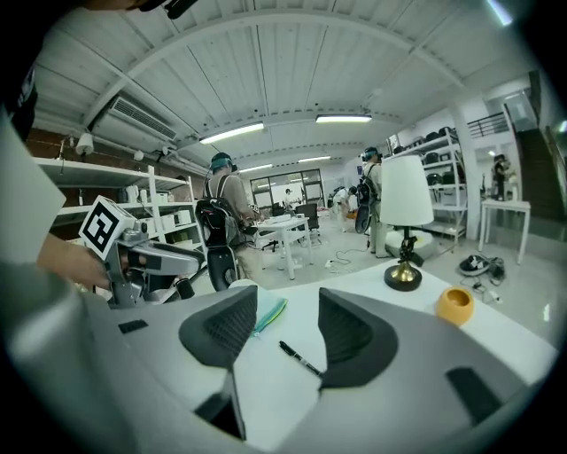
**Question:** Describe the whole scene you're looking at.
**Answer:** I'm looking across a white table in a large, bright workshop-like room with a curved white ceiling and strip lights. Several people are working further back, some wearing headgear and backpacks, among white tables and shelving units. A gripper's dark jaws fill the foreground, and another gripper-like device with a black-and-white marker cube is on the left.

**Question:** whats closer to the camera the spot at pixel (353, 265) or the spot at pixel (286, 135)
Use a full sentence.
**Answer:** Comparing how far the spot at pixel (353, 265) and the spot at pixel (286, 135) are from the camera, the nearer is the spot at pixel (353, 265).

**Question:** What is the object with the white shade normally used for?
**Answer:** Lighting up a room or desk.

**Question:** The spot at pixel (267, 183) — depth? [meters] Use a full sentence.
**Answer:** The distance between the camera and the spot at pixel (267, 183) comes out to 4.47 m.

**Question:** Estimate the distance that separates the spot at pixel (346, 144) and the point seen at (265, 313). [meters] Use a full sentence.
**Answer:** The 3D distance between the spot at pixel (346, 144) and the point seen at (265, 313) comes to 5.29 m.

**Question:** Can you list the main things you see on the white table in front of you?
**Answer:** I see a lamp, a small orange-yellow round object with an opening, a black pen and a folded cloth-like item with blue-green and yellow colours.

